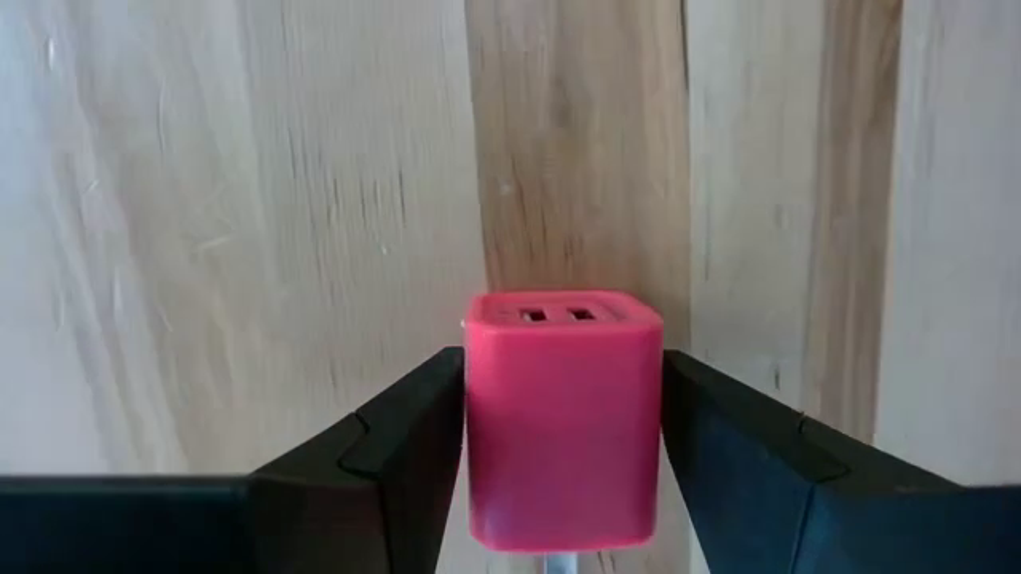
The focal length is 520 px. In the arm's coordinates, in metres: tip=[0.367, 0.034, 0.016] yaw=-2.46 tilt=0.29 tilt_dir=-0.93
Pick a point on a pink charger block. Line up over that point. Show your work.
Pink charger block: at (562, 345)
Spot straight below the gripper: (561, 381)
Error right in the picture ~ -0.003 m
Error up in the picture ~ 0.013 m
Picture right, in the arm's axes = (cos(yaw), sin(yaw)) = (cos(-2.46), sin(-2.46)) = (-0.777, -0.630)
Picture up, in the arm's axes = (-sin(yaw), cos(yaw)) = (0.630, -0.777)
Move = error right * picture right + error up * picture up = -0.003 * (-0.777, -0.630) + 0.013 * (0.630, -0.777) = (0.011, -0.008) m
Target = tip + move = (0.367, 0.034) + (0.011, -0.008) = (0.378, 0.026) m
Length of the move = sqrt(0.011**2 + (-0.008)**2) = 0.014 m
Lined up before the move (within 0.02 m)? 0.014 < 0.02, so yes
